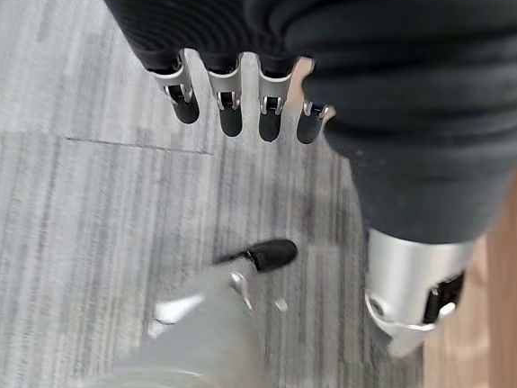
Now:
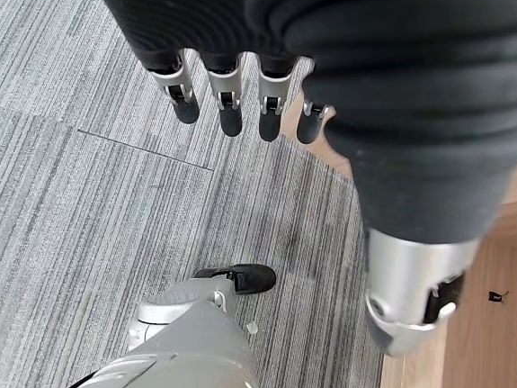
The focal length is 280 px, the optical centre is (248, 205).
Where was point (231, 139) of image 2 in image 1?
hidden
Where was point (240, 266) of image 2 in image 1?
[258, 246]
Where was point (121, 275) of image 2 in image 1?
[140, 275]
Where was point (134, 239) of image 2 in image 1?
[145, 237]
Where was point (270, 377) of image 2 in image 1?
[308, 350]
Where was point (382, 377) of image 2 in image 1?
hidden
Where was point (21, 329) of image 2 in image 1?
[55, 344]
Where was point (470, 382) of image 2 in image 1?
out of view
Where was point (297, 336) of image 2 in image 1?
[329, 305]
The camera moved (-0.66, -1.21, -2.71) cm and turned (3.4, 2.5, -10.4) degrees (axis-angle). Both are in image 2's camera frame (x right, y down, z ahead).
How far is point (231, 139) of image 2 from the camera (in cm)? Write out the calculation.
Same point in image 1: hidden, so can't triangulate
Estimated depth: about 70.2 cm
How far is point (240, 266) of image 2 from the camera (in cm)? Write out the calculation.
Same point in image 1: (258, 246)
Lens distortion: small
Without the rotation = (258, 246) rotated by (-3.4, -2.5, 10.4) degrees = (237, 263)
Shift in x = 237 - 240 = -3 px, too small to triangulate
Estimated depth: about 63.0 cm
